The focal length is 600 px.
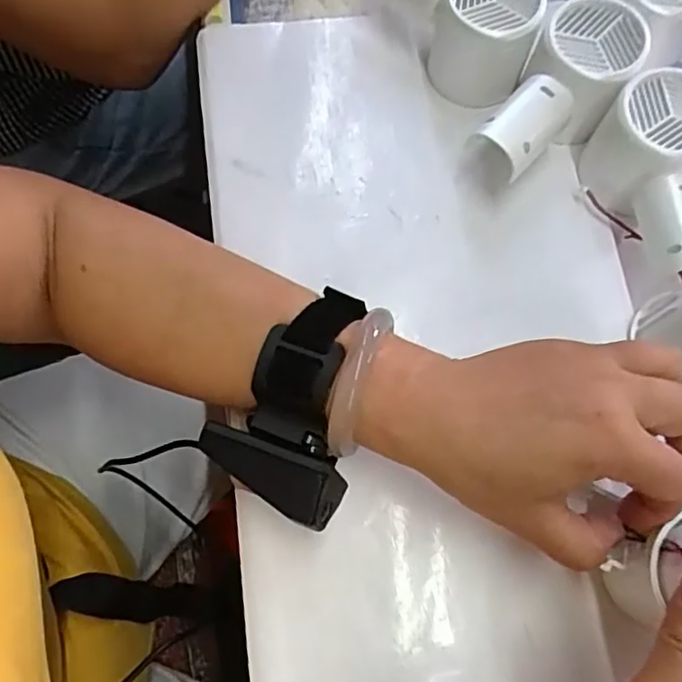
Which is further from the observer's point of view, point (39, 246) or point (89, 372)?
point (89, 372)

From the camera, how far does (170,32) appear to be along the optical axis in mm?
390

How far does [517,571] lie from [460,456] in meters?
0.096

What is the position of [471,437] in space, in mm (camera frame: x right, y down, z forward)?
(52, 39, 238)

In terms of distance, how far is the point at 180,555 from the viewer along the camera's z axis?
1.739ft

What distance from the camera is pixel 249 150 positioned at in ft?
1.231

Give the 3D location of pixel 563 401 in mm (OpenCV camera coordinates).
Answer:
(86, 24, 234)

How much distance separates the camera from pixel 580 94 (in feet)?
1.135

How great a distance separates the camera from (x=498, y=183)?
0.372m

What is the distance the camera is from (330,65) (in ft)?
1.298

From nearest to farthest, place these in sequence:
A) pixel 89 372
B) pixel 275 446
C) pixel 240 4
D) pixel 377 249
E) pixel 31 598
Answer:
pixel 31 598 < pixel 275 446 < pixel 377 249 < pixel 240 4 < pixel 89 372

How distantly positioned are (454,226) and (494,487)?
177 millimetres

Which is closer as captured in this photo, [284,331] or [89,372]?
[284,331]

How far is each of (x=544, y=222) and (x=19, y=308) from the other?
287 millimetres

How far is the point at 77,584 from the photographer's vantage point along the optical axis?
32.4cm

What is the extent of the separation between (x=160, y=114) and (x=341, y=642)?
0.538 m

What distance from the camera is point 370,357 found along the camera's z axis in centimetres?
25.8

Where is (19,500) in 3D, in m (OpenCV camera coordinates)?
(-0.131, 0.065, 0.238)

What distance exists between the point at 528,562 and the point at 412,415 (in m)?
0.115

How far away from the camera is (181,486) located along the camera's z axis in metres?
0.491

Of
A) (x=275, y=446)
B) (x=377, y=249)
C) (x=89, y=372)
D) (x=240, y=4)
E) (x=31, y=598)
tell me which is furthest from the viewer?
(x=89, y=372)

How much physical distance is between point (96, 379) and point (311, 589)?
29.1cm

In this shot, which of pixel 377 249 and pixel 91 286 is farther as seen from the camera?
pixel 377 249
